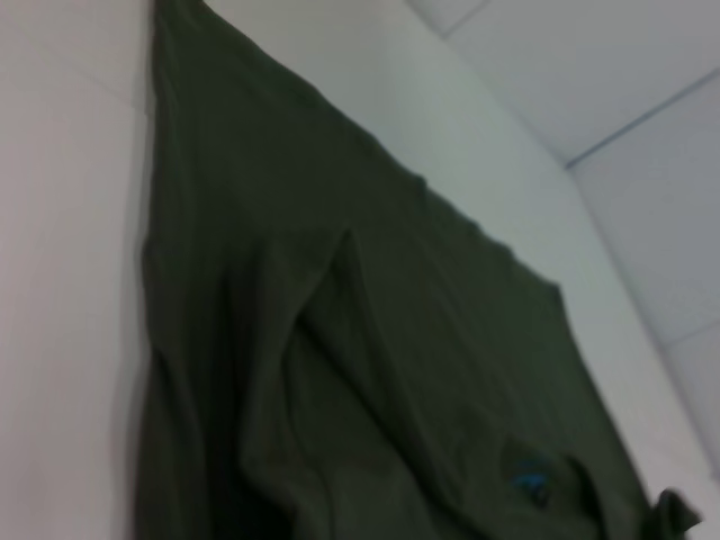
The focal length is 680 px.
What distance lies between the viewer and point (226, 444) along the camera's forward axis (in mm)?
261

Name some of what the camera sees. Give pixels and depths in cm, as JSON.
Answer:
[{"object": "label", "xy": [529, 478], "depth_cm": 44.2}, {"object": "dark shirt", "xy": [339, 372], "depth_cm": 34.3}]

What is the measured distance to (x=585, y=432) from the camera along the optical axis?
560 millimetres

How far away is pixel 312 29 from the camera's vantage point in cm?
58.3

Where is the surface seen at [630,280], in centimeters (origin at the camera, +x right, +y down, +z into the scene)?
(40.8, 0.9, 101.2)

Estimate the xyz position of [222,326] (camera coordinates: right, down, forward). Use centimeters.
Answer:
(-5.6, 2.3, 29.5)

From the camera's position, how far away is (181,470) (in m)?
0.24

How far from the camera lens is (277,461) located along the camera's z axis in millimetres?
277

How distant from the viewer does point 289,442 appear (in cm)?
28.9

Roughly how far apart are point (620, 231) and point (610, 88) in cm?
21.4

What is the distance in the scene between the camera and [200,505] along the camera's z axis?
0.781 feet

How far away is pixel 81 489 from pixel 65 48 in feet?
0.68

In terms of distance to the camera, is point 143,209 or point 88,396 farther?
point 143,209

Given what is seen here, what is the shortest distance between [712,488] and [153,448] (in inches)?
29.50

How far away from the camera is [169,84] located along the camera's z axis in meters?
0.36

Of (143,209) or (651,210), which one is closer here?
(143,209)

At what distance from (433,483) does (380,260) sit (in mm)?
148

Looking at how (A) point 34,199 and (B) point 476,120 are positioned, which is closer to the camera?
(A) point 34,199
